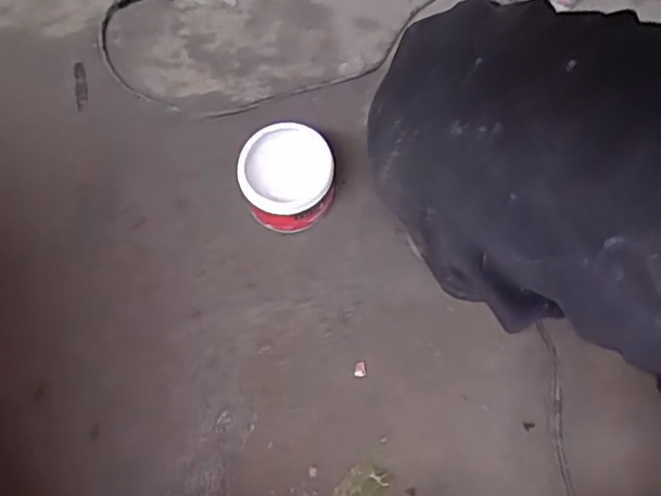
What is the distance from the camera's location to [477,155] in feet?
0.880

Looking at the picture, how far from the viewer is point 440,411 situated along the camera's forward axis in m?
0.680

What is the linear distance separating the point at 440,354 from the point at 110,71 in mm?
575

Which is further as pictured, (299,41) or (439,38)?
(299,41)

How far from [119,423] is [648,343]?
535mm

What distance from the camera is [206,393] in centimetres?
68.2

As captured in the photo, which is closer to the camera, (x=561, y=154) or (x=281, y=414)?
(x=561, y=154)

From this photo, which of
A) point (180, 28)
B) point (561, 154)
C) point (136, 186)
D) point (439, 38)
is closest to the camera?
point (561, 154)

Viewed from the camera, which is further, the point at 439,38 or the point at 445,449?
the point at 445,449

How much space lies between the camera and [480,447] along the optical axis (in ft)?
2.202

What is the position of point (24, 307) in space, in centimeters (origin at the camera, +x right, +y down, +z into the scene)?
(-37.6, 7.3, 73.2)

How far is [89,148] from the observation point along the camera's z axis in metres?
0.779

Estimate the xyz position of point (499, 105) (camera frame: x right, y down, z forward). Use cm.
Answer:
(7.2, -6.1, 27.0)

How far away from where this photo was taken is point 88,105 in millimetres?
812

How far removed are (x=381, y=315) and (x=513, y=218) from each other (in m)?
0.434

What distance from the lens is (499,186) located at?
27.2 cm

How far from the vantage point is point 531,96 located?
0.889 ft

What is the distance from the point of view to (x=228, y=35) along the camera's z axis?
83.4cm

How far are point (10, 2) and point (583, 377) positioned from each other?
906mm

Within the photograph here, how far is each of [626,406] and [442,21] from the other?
532 millimetres

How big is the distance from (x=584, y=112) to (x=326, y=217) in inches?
19.75

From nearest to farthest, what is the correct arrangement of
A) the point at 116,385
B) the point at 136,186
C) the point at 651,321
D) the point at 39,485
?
the point at 651,321, the point at 39,485, the point at 116,385, the point at 136,186

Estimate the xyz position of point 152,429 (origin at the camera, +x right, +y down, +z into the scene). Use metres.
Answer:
(-0.198, 0.202, 0.670)
